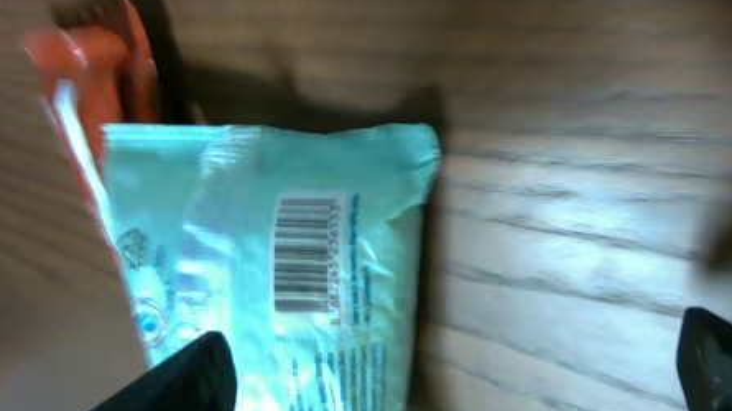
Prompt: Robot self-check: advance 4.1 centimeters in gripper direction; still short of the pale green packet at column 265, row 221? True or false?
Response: False

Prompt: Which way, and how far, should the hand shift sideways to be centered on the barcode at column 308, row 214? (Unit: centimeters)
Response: 2.8 centimeters to the left

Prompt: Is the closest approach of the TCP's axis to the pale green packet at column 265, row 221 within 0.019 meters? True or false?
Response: False

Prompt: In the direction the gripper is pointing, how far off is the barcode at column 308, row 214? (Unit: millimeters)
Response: 27 millimeters

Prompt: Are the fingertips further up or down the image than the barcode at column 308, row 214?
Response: Down

